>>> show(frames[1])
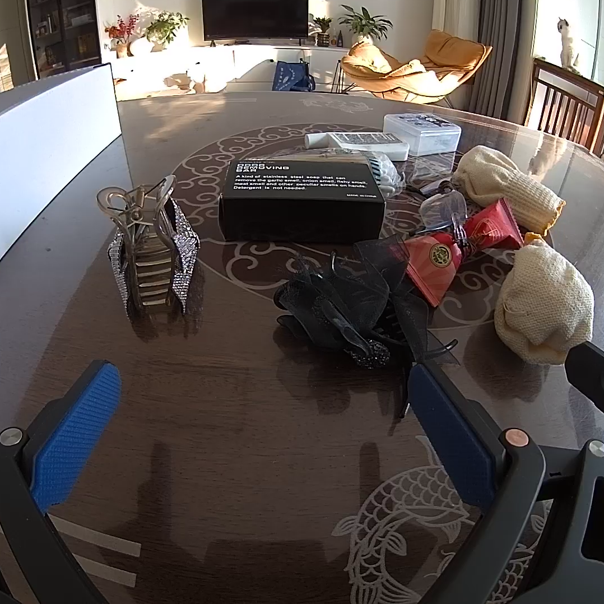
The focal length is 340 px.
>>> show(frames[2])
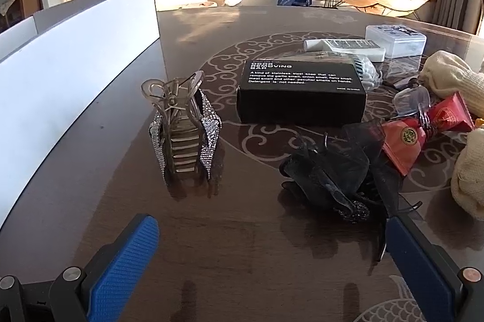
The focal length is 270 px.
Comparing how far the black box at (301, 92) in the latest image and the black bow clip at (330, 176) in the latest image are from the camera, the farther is the black box.
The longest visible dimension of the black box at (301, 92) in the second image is 106 millimetres.
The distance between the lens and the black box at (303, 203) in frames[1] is 214 millimetres.
